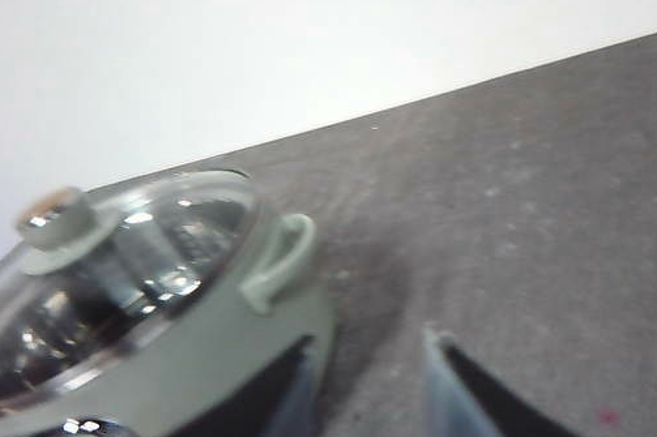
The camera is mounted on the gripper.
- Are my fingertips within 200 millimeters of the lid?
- nope
